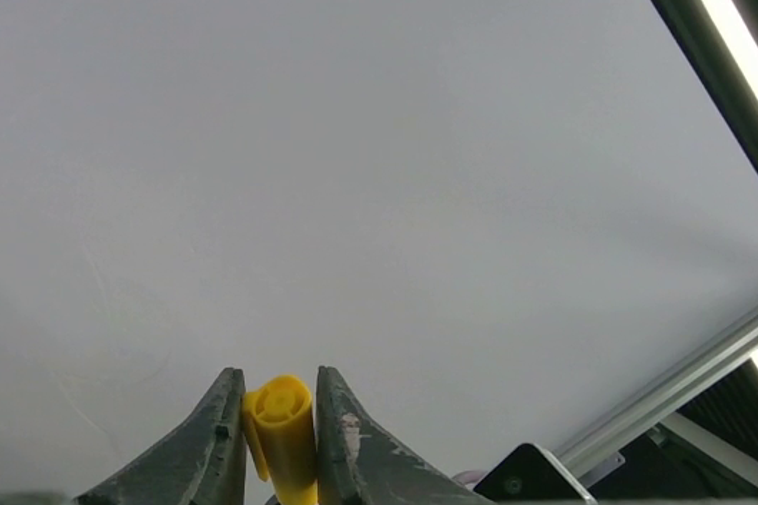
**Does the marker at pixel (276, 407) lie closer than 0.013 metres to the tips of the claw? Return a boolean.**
False

